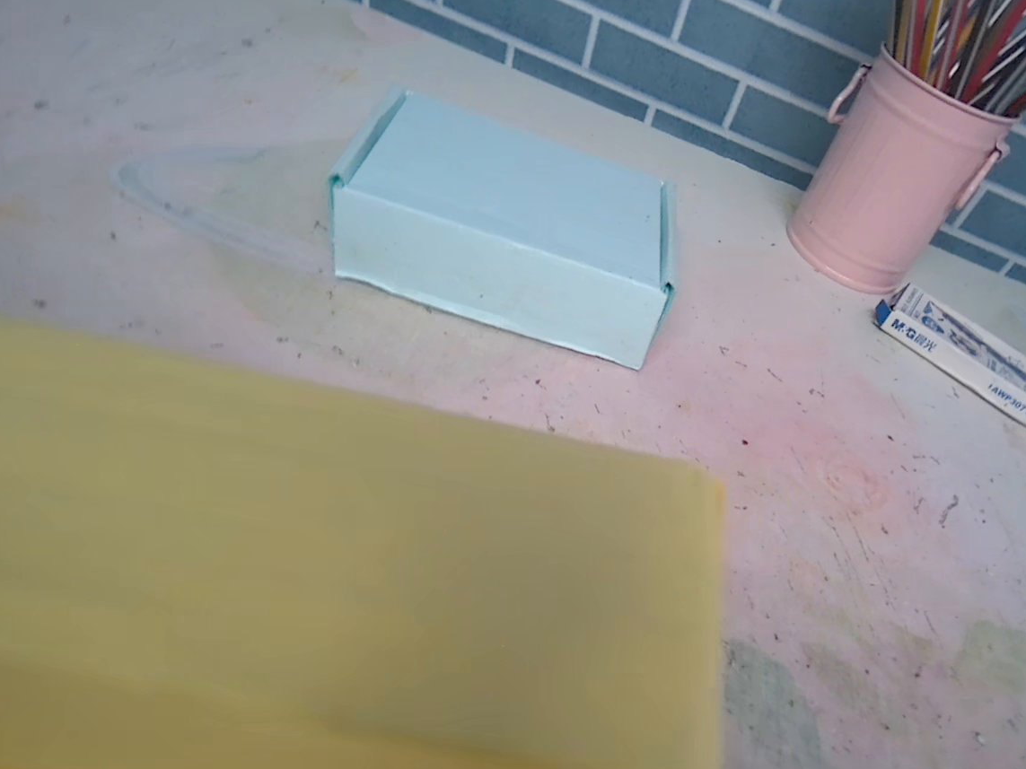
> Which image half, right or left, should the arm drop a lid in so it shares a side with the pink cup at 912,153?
Right.
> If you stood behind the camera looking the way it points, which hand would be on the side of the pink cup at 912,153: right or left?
Right.
